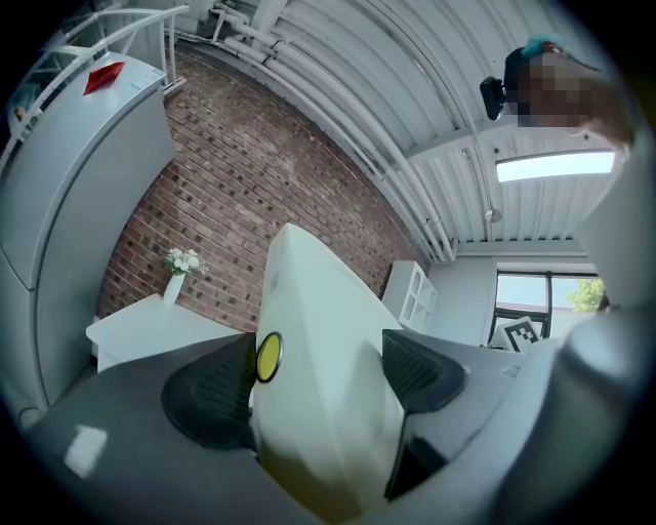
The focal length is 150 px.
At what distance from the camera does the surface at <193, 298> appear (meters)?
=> 0.741
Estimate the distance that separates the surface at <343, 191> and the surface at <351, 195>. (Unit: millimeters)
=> 92
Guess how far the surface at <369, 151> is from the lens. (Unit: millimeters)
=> 1254
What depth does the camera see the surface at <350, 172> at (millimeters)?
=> 1446
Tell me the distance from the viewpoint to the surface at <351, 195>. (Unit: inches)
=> 56.7
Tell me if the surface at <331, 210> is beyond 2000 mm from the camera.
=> no
